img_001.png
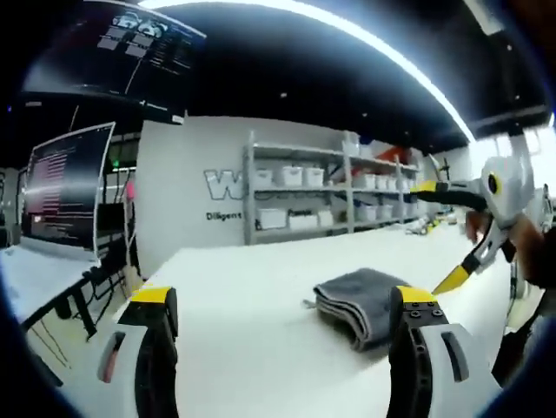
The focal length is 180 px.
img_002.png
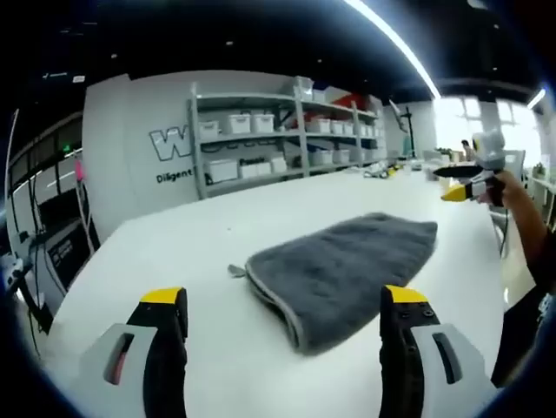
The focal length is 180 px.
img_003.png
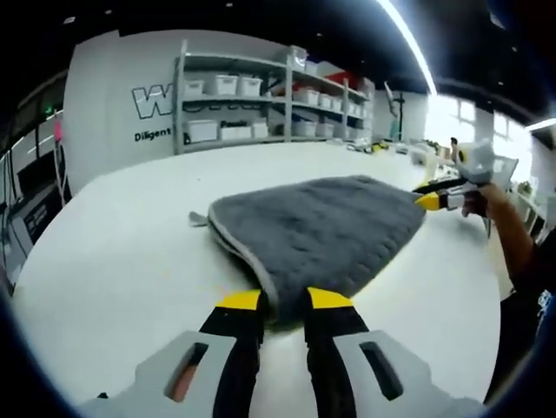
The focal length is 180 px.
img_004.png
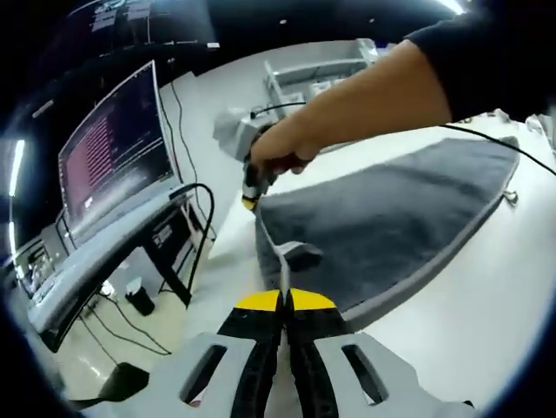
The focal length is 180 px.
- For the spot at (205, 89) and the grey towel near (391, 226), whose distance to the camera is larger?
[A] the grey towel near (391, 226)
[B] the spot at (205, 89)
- B
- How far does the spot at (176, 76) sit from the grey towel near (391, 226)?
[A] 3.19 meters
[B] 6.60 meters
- A
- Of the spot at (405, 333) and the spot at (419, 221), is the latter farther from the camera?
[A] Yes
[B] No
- A
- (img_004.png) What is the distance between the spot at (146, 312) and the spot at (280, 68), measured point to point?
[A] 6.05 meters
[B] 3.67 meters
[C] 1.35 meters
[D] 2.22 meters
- B
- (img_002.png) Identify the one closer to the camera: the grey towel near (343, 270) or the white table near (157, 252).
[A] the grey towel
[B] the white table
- A
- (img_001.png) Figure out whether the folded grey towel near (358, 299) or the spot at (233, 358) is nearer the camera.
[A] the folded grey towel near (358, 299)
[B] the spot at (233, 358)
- B
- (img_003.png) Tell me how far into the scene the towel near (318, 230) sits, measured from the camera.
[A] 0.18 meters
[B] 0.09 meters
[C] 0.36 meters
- A
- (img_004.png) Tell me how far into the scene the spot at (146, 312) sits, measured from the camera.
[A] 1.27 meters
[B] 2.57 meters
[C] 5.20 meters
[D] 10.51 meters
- A
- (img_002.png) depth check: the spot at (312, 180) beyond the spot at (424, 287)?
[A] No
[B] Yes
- B
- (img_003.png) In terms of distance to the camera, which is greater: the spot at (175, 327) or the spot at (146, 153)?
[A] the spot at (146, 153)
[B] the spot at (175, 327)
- A
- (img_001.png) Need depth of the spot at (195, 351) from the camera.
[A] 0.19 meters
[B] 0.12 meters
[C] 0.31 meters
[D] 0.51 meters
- A
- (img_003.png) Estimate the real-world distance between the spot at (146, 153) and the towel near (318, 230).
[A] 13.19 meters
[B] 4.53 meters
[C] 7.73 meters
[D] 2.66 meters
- D
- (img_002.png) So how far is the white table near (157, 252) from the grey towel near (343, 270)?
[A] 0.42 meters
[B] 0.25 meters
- A
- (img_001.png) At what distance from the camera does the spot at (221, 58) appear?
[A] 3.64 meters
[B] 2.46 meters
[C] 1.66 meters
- C
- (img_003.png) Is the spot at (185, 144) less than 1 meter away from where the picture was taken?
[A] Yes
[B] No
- B
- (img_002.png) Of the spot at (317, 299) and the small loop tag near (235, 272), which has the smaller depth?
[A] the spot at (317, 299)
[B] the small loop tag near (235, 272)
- A
